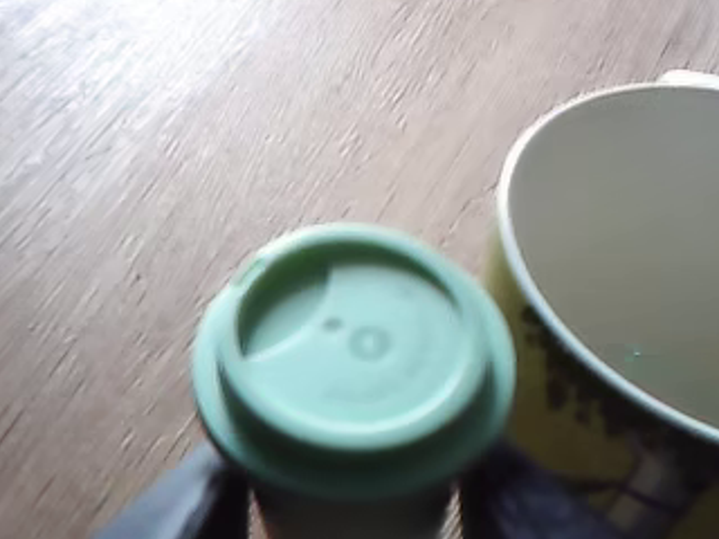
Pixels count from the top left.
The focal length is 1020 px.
[INFO] the spot at pixel x=347, y=427 camera range: 9.4 cm
[INFO] closest to lens, the spot at pixel x=679, y=333 or the spot at pixel x=358, y=102: the spot at pixel x=679, y=333
[INFO] the spot at pixel x=470, y=41–the spot at pixel x=106, y=30 distance: 11.7 cm
[INFO] farther target (the spot at pixel x=320, y=10, the spot at pixel x=376, y=441): the spot at pixel x=320, y=10
[INFO] true distance the spot at pixel x=320, y=10 to the spot at pixel x=358, y=102: 4.6 cm
[INFO] the spot at pixel x=470, y=41 camera range: 33.3 cm
